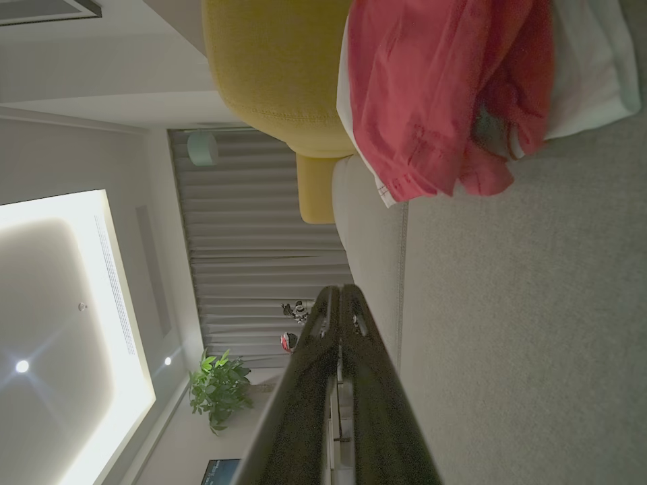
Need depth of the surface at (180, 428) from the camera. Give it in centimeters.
The camera is 333.8 cm from the surface at (180, 428).

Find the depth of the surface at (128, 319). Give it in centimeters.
Roughly 307.0 cm.

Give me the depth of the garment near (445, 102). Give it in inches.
Somewhere near 5.5 in.

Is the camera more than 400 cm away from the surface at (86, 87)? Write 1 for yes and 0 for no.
0

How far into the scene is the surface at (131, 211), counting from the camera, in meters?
Around 3.418 m.

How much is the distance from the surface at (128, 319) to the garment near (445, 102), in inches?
It's about 139.7 in.

